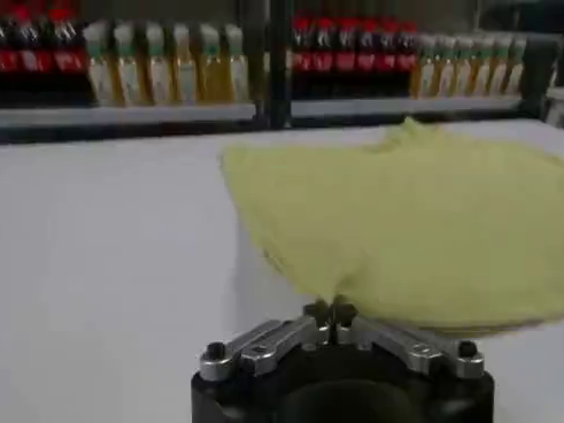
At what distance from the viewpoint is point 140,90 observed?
1.058 m

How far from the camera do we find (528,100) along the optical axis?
131.3cm

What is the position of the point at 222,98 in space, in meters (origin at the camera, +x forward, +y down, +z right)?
(1.123, -0.330, -0.172)

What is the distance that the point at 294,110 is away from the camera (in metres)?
1.161

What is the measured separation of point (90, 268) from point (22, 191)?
0.197m

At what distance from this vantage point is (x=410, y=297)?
28.2 centimetres

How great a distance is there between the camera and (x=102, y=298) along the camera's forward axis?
291mm

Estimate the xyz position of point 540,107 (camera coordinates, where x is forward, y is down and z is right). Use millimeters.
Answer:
(1284, -370, 918)

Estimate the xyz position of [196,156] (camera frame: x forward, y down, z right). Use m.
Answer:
(0.558, -0.079, -0.122)

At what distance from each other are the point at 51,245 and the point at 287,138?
398 mm

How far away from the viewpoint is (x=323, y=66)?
114.8 centimetres

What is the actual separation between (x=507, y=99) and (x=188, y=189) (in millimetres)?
1316

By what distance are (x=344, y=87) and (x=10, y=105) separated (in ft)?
3.002

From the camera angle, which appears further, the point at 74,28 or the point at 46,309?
the point at 74,28

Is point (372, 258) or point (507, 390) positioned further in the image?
point (372, 258)

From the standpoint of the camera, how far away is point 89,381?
0.748 feet

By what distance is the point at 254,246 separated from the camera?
35.7cm

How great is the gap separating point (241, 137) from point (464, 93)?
100.2 centimetres

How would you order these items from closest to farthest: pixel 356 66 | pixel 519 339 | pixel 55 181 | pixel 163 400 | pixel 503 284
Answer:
pixel 163 400, pixel 519 339, pixel 503 284, pixel 55 181, pixel 356 66

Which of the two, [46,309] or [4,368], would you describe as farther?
[46,309]

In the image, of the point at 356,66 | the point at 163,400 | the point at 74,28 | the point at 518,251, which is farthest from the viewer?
the point at 356,66

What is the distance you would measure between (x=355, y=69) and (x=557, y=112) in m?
0.683

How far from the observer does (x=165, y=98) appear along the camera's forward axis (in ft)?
3.551
